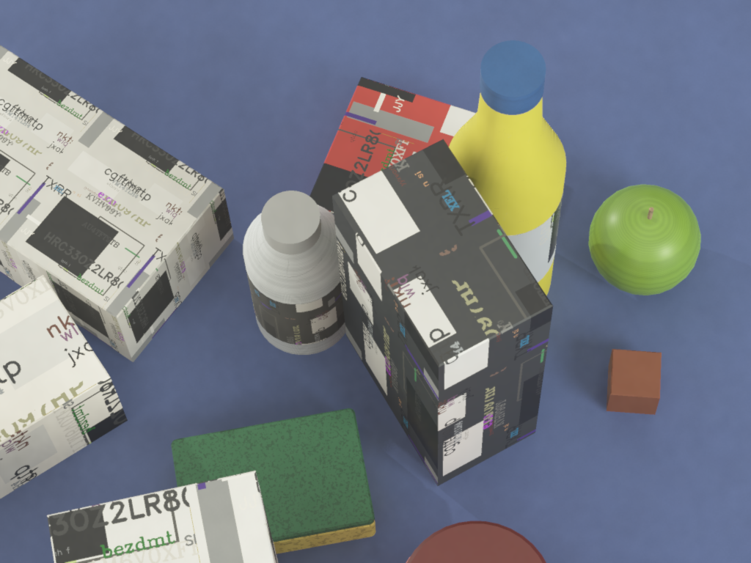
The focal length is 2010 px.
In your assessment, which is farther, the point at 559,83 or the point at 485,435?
the point at 559,83

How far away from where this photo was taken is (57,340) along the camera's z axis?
1.049 metres

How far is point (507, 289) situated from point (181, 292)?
0.818 feet

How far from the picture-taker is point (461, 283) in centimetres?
93.8

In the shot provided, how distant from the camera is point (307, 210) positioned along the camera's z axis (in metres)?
1.018

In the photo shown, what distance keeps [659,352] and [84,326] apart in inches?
12.50

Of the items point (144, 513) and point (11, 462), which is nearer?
point (144, 513)

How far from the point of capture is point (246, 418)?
3.609 feet

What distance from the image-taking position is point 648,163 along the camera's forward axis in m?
1.158

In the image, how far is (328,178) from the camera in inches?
44.37

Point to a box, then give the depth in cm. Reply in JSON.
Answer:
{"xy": [441, 310], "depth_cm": 93.2}

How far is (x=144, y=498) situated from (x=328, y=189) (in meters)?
0.267

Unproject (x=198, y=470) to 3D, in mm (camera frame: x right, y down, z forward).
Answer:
(-93, 100, 1058)

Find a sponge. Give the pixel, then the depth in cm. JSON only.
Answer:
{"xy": [292, 475], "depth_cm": 105.6}

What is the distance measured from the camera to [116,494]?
1.084 meters

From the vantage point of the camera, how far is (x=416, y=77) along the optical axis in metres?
1.185

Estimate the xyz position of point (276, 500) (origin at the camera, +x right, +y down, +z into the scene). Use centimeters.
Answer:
(-5.2, 11.5, 105.1)

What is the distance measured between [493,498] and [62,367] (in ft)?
0.787

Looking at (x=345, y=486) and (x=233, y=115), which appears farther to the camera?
(x=233, y=115)
